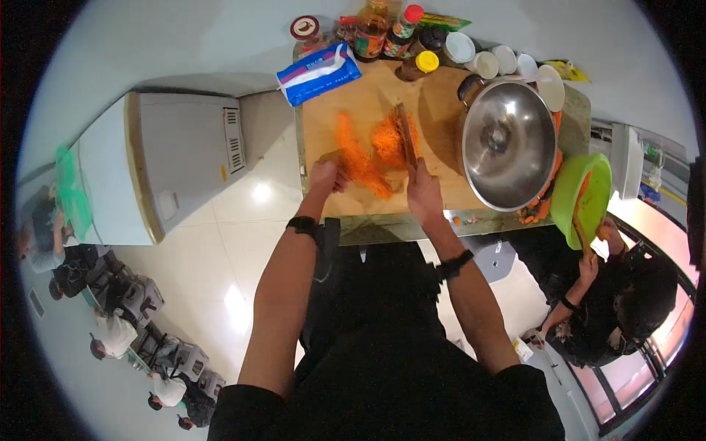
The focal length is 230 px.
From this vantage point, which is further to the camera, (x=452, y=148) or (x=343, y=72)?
(x=452, y=148)

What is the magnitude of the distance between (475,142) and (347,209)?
0.405 meters

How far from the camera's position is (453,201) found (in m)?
0.629

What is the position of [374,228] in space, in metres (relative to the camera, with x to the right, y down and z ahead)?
(0.041, 0.041, 0.662)

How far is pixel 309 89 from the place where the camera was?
0.422m

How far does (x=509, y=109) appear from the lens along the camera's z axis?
482 millimetres

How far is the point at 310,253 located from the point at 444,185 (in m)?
0.431

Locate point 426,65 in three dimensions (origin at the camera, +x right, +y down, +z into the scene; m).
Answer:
(0.123, -0.275, 0.337)

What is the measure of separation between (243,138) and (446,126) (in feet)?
3.721

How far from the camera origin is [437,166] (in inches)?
22.65

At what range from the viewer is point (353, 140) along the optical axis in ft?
1.731

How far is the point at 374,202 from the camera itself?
0.609 meters

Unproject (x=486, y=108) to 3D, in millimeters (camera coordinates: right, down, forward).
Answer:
(345, -292, 498)

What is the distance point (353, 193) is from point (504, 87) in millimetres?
515

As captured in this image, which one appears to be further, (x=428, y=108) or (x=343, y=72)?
(x=428, y=108)

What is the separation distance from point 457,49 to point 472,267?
499mm

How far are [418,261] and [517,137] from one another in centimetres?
50.1

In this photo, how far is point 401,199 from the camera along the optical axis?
0.623 metres

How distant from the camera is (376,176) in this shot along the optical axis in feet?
1.839

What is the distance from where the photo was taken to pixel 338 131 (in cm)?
53.0
